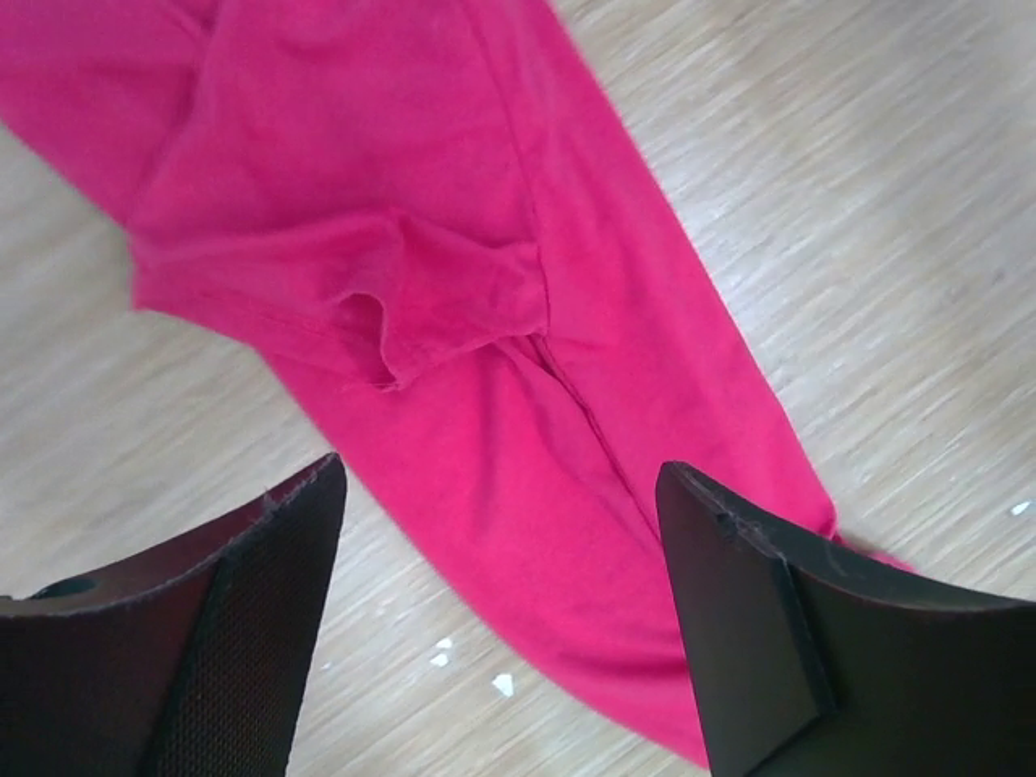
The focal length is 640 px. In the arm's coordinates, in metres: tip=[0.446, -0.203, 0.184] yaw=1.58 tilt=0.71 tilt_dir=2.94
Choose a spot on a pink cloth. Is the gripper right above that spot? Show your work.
Pink cloth: pixel (397, 195)
Spot straight below the gripper: (446, 368)
Gap right in the image ~ -0.021 m
Gap up in the image ~ 0.077 m
Image right, in the arm's axes = (cos(yaw), sin(yaw)) = (cos(1.58), sin(1.58)) = (-0.009, 1.000)
Image up, in the arm's axes = (-sin(yaw), cos(yaw)) = (-1.000, -0.009)
Move = gap right * image right + gap up * image up = -0.021 * (-0.009, 1.000) + 0.077 * (-1.000, -0.009) = (-0.077, -0.022) m
Goal = tip + move = (0.446, -0.203) + (-0.077, -0.022) = (0.369, -0.225) m
Length of the move = sqrt((-0.077)**2 + (-0.022)**2) = 0.080 m
Lined up (within 0.02 m)? 0.080 >= 0.02, so no
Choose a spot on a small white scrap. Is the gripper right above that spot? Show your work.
Small white scrap: pixel (505, 683)
Spot straight below the gripper: (446, 368)
Gap right in the image ~ 0.032 m
Gap up in the image ~ -0.183 m
Image right, in the arm's axes = (cos(yaw), sin(yaw)) = (cos(1.58), sin(1.58)) = (-0.009, 1.000)
Image up, in the arm's axes = (-sin(yaw), cos(yaw)) = (-1.000, -0.009)
Move = gap right * image right + gap up * image up = 0.032 * (-0.009, 1.000) + (-0.183) * (-1.000, -0.009) = (0.183, 0.034) m
Goal = tip + move = (0.446, -0.203) + (0.183, 0.034) = (0.629, -0.169) m
Length of the move = sqrt(0.183**2 + 0.034**2) = 0.186 m
Lined up (within 0.02 m)? 0.186 >= 0.02, so no
